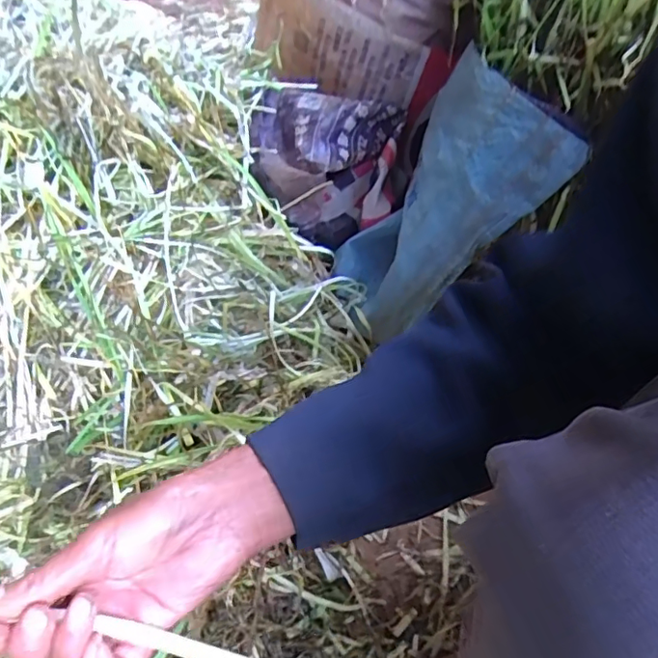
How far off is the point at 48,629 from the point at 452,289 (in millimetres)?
312

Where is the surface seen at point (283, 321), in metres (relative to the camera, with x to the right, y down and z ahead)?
(-0.061, -0.010, 0.729)

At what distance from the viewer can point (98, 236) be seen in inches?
27.65

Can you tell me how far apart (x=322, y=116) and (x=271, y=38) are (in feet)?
0.77

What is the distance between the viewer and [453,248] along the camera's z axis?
24.18 inches

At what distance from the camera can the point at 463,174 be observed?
59.3 cm

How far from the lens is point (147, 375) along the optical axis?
667 millimetres

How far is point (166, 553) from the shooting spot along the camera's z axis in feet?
0.92

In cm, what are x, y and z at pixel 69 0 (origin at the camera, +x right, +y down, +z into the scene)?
(-61.4, -77.8, 130.6)

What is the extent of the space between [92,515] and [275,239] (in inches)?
16.20

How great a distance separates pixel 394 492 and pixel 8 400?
54.4cm

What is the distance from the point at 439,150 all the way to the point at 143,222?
393 millimetres

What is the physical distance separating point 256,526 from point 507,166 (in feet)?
1.42

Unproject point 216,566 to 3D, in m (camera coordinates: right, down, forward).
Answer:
(-0.058, 0.122, 0.283)

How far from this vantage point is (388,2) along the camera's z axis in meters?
0.80

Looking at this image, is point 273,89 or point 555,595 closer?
point 555,595

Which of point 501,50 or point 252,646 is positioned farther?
point 501,50

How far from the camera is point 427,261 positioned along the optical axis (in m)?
0.64

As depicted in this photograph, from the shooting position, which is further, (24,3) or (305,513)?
(24,3)

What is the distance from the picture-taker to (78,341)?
679mm

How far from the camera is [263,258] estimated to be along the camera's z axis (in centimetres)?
77.6

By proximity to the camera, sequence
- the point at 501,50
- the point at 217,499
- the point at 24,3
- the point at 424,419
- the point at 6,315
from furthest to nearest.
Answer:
the point at 24,3 → the point at 6,315 → the point at 501,50 → the point at 424,419 → the point at 217,499

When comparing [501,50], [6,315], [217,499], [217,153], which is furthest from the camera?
[217,153]
